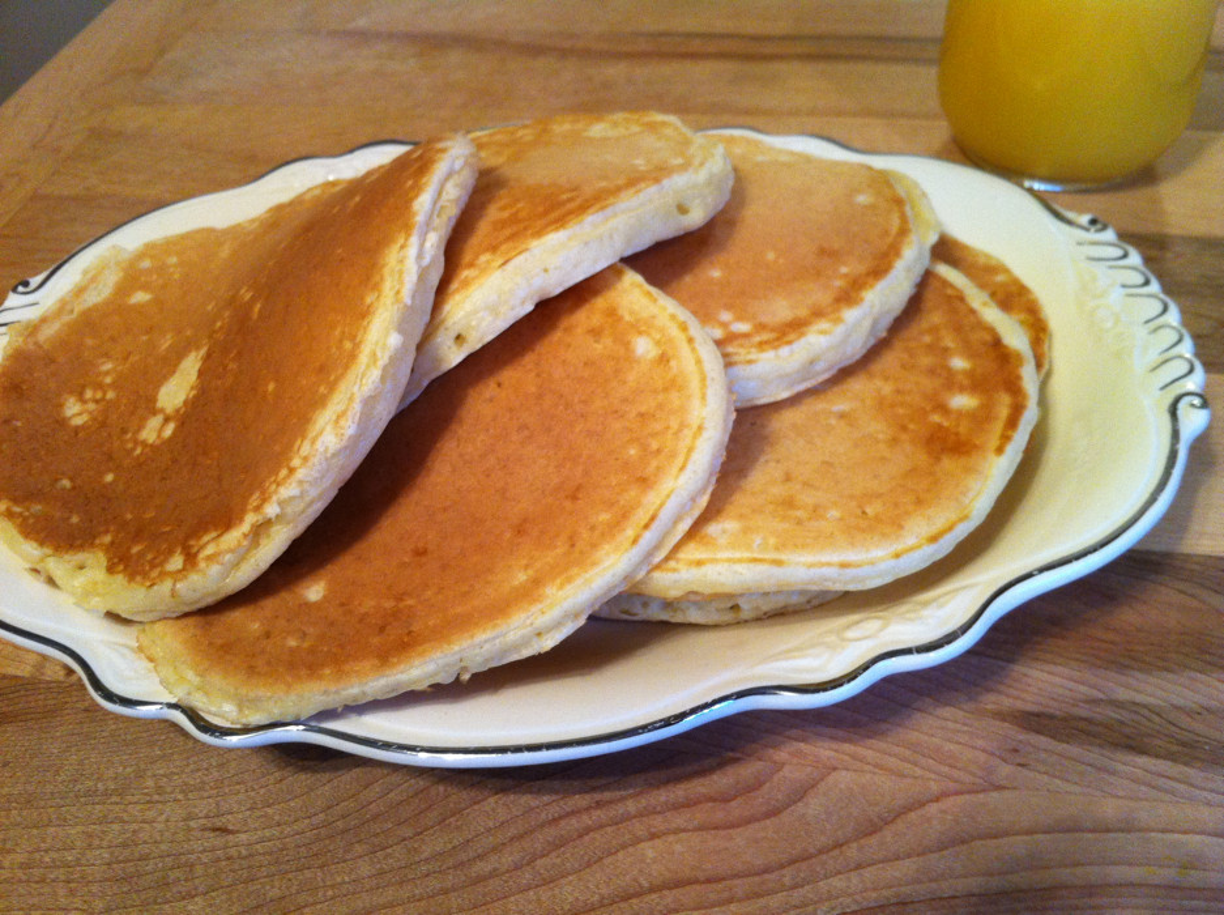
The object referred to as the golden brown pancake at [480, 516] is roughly 12.0 centimeters long.
